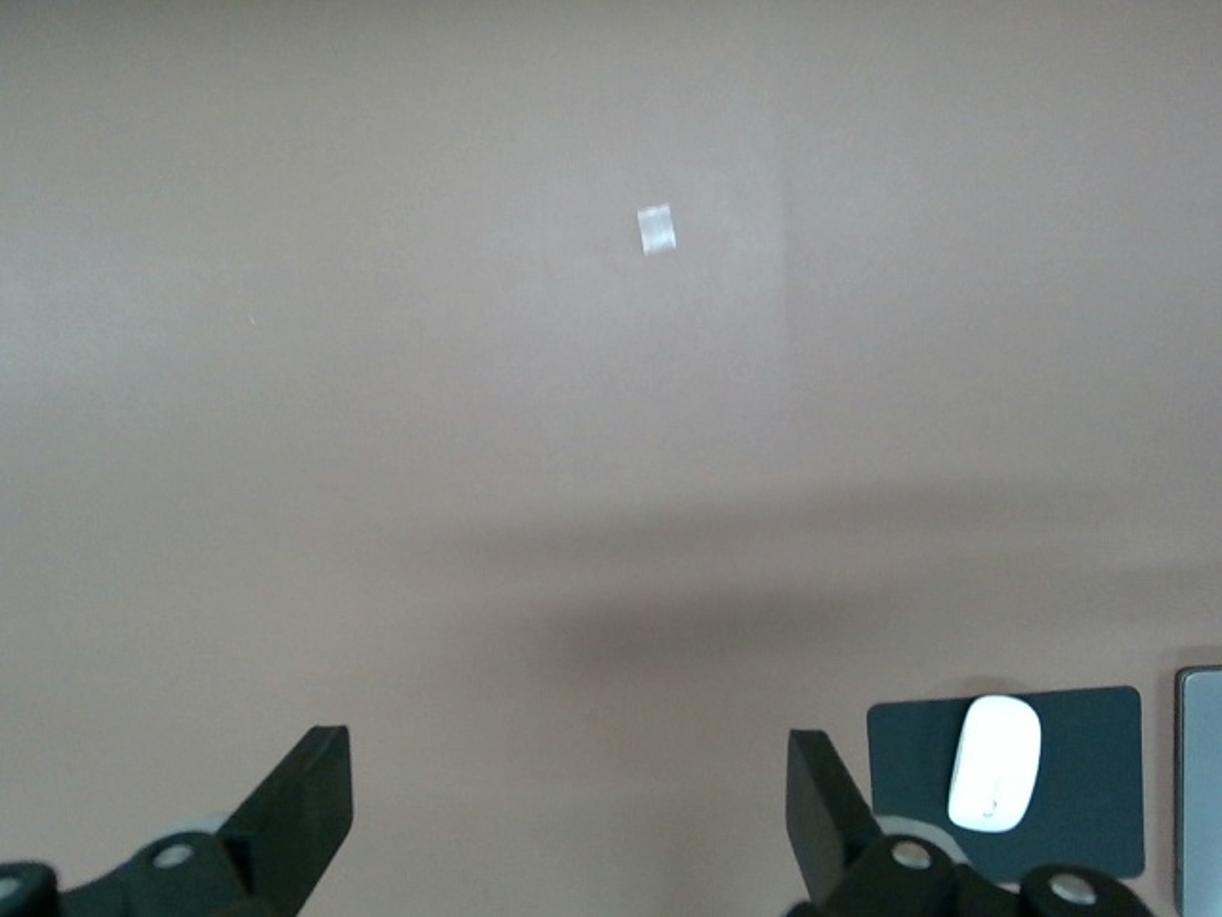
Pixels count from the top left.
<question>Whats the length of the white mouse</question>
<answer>10.8 cm.</answer>
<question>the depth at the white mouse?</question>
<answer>55.4 cm.</answer>
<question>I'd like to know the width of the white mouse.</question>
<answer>6.1 cm.</answer>
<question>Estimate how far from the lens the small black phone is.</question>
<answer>56.8 cm.</answer>
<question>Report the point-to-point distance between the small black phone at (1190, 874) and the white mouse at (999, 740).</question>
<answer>18.8 cm.</answer>
